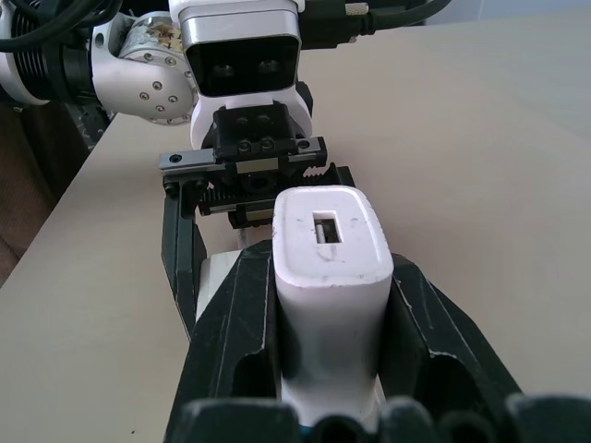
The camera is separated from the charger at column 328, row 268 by 7 centimeters.
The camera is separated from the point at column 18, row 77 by 23 centimeters.
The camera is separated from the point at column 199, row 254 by 15 centimeters.
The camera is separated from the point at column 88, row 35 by 22 centimeters.
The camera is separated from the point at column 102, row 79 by 23 centimeters.
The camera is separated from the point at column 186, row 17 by 13 centimeters.
